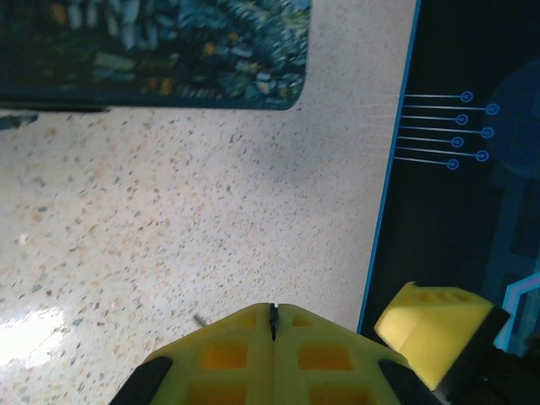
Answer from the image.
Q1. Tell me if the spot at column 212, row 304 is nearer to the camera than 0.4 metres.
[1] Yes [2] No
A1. 1

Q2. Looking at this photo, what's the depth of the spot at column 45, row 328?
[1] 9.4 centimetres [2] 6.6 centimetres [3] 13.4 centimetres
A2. 3

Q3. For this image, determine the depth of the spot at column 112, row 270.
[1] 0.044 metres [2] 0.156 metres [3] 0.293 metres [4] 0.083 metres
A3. 2

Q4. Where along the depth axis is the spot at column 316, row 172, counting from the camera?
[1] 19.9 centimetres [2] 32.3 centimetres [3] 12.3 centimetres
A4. 2

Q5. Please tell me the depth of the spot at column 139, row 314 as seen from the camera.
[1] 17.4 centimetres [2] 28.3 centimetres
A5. 1

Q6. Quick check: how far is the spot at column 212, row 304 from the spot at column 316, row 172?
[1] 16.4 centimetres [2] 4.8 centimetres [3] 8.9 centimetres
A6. 1

